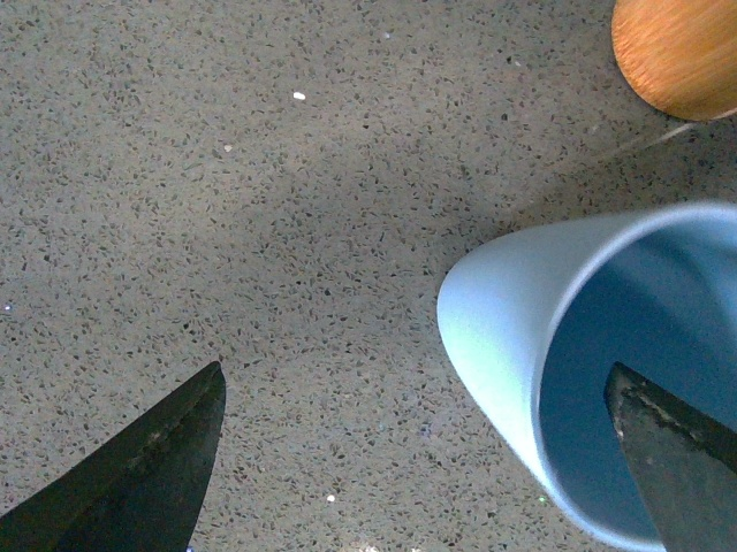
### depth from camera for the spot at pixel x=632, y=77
Approximately 191mm

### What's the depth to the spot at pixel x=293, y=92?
Approximately 200mm

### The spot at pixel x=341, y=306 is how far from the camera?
Approximately 201mm

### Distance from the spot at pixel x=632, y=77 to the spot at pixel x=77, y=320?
Approximately 262mm

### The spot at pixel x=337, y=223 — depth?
Approximately 200mm

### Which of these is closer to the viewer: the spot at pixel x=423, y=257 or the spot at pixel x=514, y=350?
The spot at pixel x=514, y=350

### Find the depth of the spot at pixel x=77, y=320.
Approximately 204mm

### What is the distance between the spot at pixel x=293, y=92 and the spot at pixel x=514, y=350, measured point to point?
Approximately 153mm

